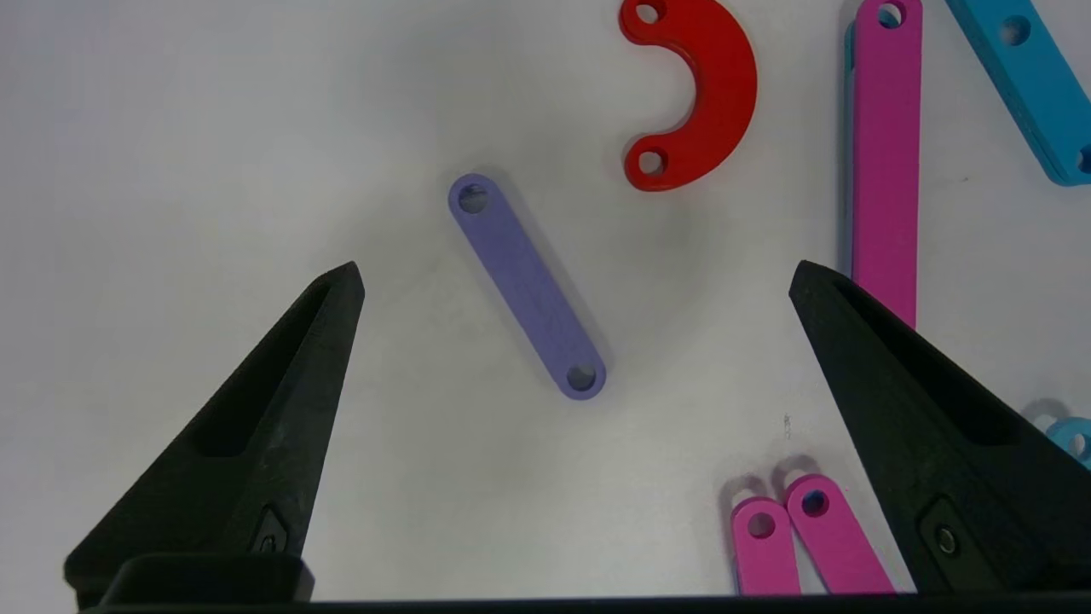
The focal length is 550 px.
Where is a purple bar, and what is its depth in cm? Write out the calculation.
Pixel: (527, 285)
Edges: (461, 176), (595, 396)
Size in pixels = sqrt((595 - 461)**2 + (396 - 176)**2) = 258 px
True size ~ 8.8 cm
Depth = focal length * true size / size in pixels = 550 * 8.8 / 258 = 18.8 cm
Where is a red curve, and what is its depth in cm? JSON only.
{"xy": [699, 95], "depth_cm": 18.8}
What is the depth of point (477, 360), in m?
0.196
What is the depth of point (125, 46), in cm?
19.3
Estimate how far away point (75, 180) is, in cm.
19.5
